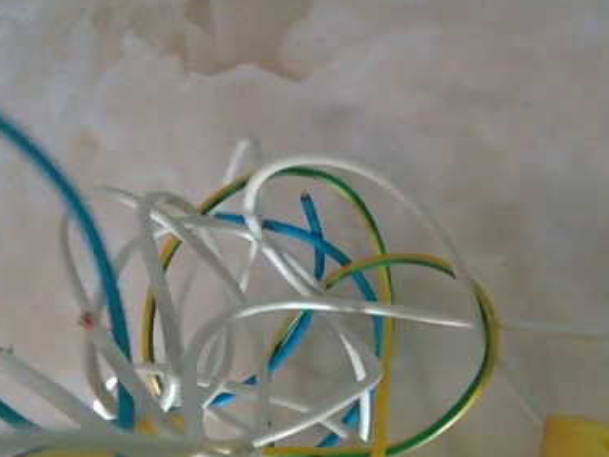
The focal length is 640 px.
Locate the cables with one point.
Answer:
[285, 330]

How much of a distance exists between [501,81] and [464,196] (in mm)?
22

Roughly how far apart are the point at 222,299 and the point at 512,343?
0.064 meters

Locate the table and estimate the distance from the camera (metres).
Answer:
(575,10), 0.108 metres

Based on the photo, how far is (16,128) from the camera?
19.2 centimetres

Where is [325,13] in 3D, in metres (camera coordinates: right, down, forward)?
(0.005, -0.048, 0.139)

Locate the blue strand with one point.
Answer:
(42,162)

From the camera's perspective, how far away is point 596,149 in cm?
10.3

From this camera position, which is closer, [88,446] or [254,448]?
[88,446]

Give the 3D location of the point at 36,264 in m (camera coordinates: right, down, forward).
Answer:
(-0.072, 0.009, 0.179)

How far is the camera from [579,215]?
0.337ft

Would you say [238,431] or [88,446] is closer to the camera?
[88,446]

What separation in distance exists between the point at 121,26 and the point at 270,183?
0.239ft

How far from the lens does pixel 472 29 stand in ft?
0.390

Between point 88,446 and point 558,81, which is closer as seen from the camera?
point 88,446

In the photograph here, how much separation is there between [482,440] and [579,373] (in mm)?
20

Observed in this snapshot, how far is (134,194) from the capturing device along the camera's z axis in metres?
0.162

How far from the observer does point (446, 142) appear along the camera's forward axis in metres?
0.118

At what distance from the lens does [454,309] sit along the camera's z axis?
0.367 feet

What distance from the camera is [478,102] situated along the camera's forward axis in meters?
0.116
